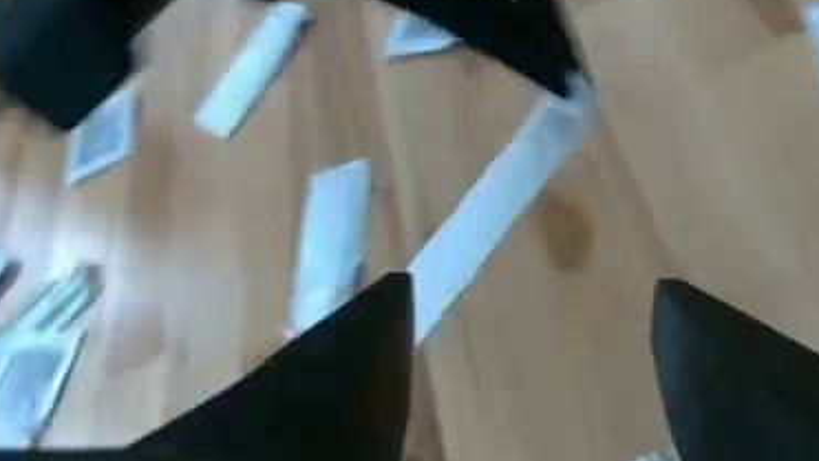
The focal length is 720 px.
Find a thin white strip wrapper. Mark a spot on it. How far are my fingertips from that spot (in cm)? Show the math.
Where the fingertips would meet: at (548, 319), depth ≈ 11.0 cm
Thin white strip wrapper: at (268, 47), depth ≈ 41.6 cm
Ahead = object depth - fingertip depth = 41.6 - 11.0 = 30.6 cm
Right of the fingertips ≈ -13.5 cm
Down from the fingertips ≈ -10.5 cm
Distance = sqrt(ahead^2 + right^2 + down^2) = sqrt(30.6^2 + (-13.5)^2 + (-10.5)^2) = 35.1 cm
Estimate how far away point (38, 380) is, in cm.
36.2
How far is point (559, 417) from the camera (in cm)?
23.6
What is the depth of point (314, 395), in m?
0.067
